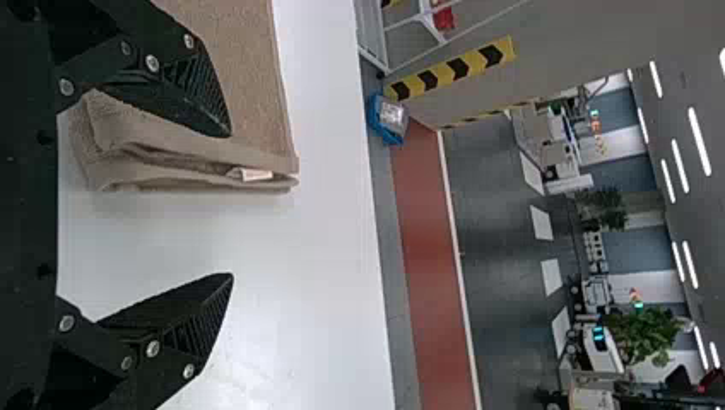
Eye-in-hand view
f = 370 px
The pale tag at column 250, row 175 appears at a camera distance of 0.28 m.
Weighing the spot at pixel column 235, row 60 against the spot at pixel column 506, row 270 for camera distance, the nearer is the spot at pixel column 235, row 60.
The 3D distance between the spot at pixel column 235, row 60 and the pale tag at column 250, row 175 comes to 0.10 m.
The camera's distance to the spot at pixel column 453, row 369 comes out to 2.66 m.
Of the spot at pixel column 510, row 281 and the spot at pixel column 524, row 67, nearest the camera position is the spot at pixel column 524, row 67.
